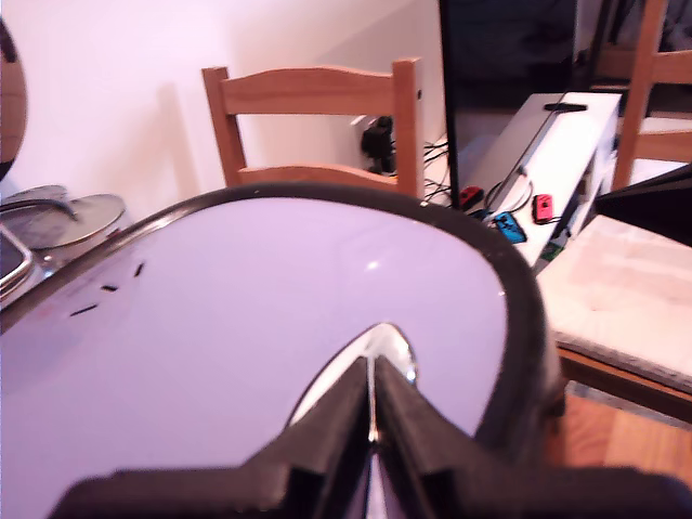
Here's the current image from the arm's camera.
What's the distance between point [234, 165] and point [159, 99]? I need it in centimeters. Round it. ~14 cm
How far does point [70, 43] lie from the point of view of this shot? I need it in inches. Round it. Maybe 24 in.
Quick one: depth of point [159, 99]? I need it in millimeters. Around 735 mm.
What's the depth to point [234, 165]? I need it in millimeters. I'd estimate 756 mm.
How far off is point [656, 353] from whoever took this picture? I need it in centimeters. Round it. It's 75 cm away.
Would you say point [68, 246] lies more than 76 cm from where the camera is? No
